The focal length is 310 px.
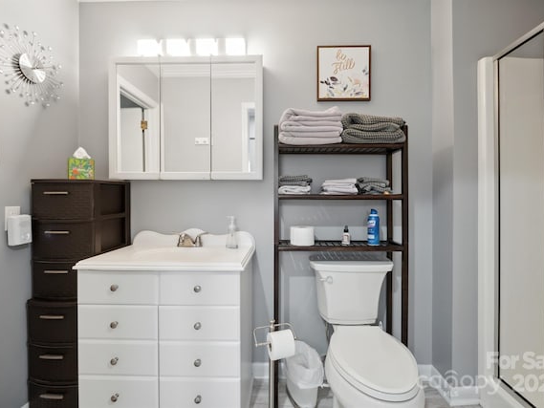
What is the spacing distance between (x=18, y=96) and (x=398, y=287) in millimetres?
2444

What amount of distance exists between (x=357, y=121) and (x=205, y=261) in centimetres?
111

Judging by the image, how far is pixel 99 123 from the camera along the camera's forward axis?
2.13 m

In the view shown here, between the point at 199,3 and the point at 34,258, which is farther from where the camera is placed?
the point at 199,3

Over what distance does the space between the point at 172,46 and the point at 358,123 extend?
1.31m

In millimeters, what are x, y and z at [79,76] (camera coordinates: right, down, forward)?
(-1277, -846, 2120)

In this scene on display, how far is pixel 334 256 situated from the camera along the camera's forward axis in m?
2.08

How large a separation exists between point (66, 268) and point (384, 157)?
1.96 m

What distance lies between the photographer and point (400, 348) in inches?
58.1

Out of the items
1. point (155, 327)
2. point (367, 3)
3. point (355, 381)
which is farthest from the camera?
point (367, 3)

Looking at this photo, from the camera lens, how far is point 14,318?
1637 mm

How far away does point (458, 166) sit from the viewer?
1766mm

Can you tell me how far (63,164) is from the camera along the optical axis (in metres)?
1.99

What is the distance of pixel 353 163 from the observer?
2031 mm

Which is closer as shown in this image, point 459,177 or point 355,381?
point 355,381

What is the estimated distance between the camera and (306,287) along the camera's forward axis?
6.77 ft

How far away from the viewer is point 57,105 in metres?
1.94

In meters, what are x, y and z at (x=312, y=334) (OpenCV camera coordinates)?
(0.26, 0.86, 2.05)

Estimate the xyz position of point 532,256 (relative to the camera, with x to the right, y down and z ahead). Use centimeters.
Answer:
(136, 27, 161)

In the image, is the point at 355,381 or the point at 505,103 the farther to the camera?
the point at 505,103

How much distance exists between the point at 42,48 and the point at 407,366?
2.51 m

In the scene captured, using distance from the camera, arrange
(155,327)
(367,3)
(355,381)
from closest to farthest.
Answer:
(355,381) < (155,327) < (367,3)

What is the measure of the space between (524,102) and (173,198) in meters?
2.08
